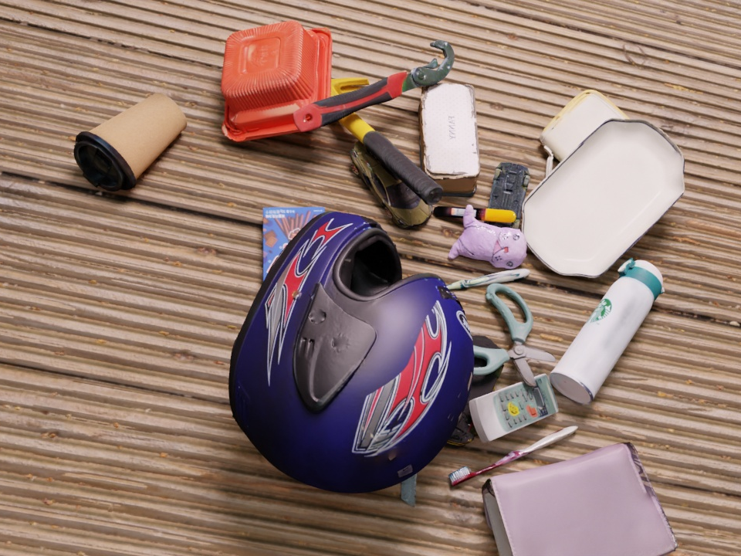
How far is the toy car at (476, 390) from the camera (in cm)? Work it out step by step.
Opposite edges: (487, 337), (461, 446)
Real span across the view ≈ 14.8 cm
Apparent span = √((487 - 461)² + (446 - 337)²) = 112 px
Focal length ≈ 710 px
Depth = focal length · real span / apparent span = 710 · 14.8 / 112 = 93.8 cm
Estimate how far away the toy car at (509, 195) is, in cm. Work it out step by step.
Opposite edges: (522, 165), (510, 227)
Real span across the view ≈ 9.4 cm
Apparent span = √((522 - 510)² + (227 - 165)²) = 63 px
Depth = focal length · real span / apparent span = 710 · 9.4 / 63 = 105.9 cm
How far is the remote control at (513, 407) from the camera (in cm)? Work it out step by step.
Opposite edges: (472, 423), (554, 393)
Real span across the view ≈ 11.2 cm
Apparent span = √((554 - 472)² + (423 - 393)²) = 87 px
Depth = focal length · real span / apparent span = 710 · 11.2 / 87 = 91.4 cm
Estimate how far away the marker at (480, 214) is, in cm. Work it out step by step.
Opposite edges: (433, 213), (517, 216)
Real span across the view ≈ 12.2 cm
Apparent span = √((517 - 433)² + (216 - 213)²) = 84 px
Depth = focal length · real span / apparent span = 710 · 12.2 / 84 = 103.1 cm
